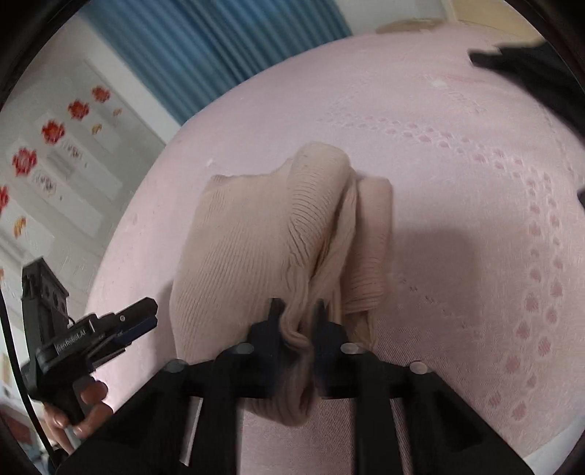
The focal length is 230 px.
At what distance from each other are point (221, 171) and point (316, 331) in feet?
1.396

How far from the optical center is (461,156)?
7.63 inches

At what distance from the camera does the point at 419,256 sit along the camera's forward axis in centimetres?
16.9

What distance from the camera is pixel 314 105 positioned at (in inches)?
16.43

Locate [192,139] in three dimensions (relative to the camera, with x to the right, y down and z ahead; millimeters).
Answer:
(-456, -483, 820)

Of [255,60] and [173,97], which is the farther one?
[173,97]

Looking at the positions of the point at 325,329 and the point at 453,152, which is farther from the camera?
the point at 453,152

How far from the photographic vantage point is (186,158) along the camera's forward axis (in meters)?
0.666

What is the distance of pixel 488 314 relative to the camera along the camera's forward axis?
0.385 ft

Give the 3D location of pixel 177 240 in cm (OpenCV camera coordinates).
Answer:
(-21.7, -1.8, 36.9)

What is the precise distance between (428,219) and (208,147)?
0.635 meters

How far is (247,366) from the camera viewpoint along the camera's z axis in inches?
2.93

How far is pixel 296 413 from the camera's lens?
3.77 inches

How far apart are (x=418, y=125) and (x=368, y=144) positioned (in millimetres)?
83

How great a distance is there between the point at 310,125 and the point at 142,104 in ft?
8.767

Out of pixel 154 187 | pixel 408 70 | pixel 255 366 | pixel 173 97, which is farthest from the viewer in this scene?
pixel 173 97

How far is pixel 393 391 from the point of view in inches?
2.43

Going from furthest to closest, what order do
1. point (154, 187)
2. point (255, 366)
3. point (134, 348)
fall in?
point (154, 187) → point (134, 348) → point (255, 366)

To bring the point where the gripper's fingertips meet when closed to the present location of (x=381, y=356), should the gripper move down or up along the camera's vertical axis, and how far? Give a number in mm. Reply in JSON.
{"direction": "down", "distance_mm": 40}

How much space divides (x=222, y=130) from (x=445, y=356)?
76.2 cm

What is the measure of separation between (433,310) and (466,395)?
72mm

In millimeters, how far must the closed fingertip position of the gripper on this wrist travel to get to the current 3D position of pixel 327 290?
21

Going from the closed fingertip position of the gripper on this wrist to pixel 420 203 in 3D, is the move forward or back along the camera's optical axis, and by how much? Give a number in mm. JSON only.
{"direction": "forward", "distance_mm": 64}

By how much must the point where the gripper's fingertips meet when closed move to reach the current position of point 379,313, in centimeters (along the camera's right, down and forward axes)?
(6.2, 1.2, 3.2)

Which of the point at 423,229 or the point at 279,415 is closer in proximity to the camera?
the point at 279,415

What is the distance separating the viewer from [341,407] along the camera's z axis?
13.4cm

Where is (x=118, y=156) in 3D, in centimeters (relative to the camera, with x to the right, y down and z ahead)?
(-175.5, -92.0, 155.7)
